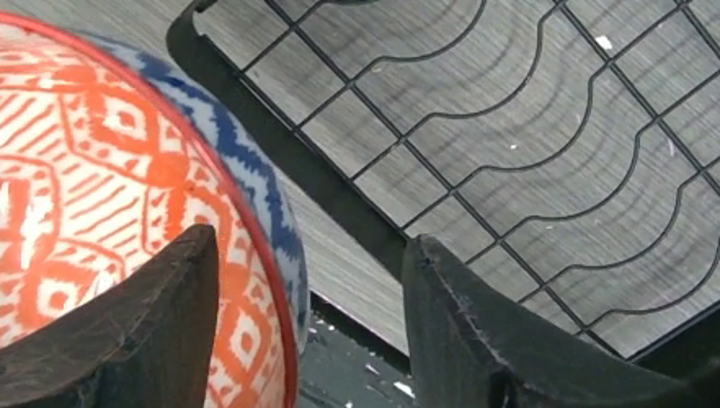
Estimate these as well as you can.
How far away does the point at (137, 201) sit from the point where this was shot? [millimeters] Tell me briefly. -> Roughly 172mm.
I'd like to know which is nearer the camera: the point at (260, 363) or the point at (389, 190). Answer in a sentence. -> Pretty sure it's the point at (260, 363).
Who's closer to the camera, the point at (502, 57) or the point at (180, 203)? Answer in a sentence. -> The point at (180, 203) is nearer.
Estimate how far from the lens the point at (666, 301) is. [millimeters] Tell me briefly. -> 367mm from the camera.
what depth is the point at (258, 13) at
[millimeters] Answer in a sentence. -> It's about 324mm away.
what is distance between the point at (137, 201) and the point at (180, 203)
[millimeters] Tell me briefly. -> ~12mm
